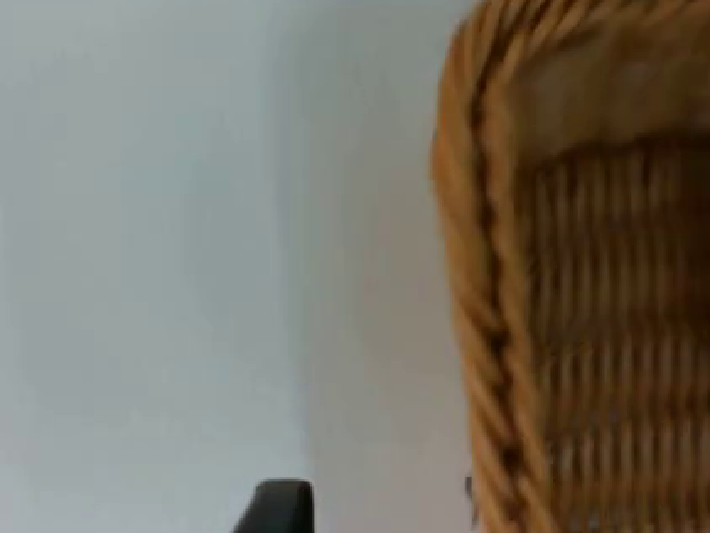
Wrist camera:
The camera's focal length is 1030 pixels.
Q: In terms of distance to the camera, which is greater: the point at (267, 164) or the point at (552, 59)?
A: The point at (267, 164), it's more distant.
Q: Tell me how far into the scene the point at (321, 29) sits, measured from the camera.
A: 26.7 centimetres from the camera.
Q: What depth would a depth sensor at the camera report for the point at (242, 427)?
A: Around 25.9 centimetres.
Q: Compute the norm of the vector from the point at (321, 29) to the point at (552, 59).
A: Roughly 7.0 centimetres.
Q: Estimate the camera's range to the point at (640, 361).
A: It's 26.7 centimetres away.
Q: The point at (387, 242) to the point at (640, 361), how far?
A: Looks like 7.2 centimetres.
Q: Where along the depth axis is the point at (387, 242), counting from the camera?
A: The depth is 26.9 centimetres.
